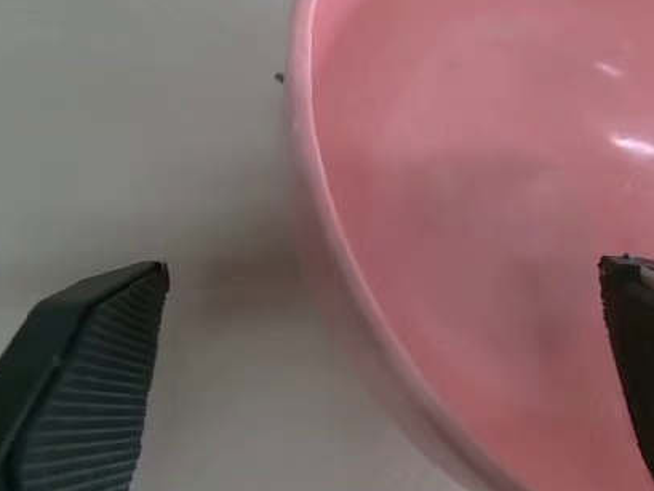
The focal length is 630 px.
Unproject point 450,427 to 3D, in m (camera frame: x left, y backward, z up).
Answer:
(-0.016, -0.084, -0.024)

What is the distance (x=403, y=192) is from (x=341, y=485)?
6.2 cm

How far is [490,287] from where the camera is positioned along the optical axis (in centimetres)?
14.1

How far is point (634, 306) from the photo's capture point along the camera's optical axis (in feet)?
0.299

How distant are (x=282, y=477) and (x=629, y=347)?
0.060m

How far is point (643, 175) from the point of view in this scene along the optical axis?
162 millimetres

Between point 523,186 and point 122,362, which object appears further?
point 523,186

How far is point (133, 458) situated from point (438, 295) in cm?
7.2

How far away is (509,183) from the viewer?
0.153m

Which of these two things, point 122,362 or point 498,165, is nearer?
point 122,362

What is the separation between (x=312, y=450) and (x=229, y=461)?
0.015 m

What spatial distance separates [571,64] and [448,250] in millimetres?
62

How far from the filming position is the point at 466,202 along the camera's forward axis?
146mm

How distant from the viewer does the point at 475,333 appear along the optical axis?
0.439 ft

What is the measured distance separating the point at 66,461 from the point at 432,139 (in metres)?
0.106

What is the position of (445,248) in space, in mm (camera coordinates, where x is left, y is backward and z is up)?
(-26, -140, -1)

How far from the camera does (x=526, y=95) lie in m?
0.158

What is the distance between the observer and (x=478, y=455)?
0.277ft

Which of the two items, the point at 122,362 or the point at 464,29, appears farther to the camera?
the point at 464,29

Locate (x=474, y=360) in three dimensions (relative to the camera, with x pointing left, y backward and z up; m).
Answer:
(-0.030, -0.129, -0.023)

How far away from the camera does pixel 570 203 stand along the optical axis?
157 mm
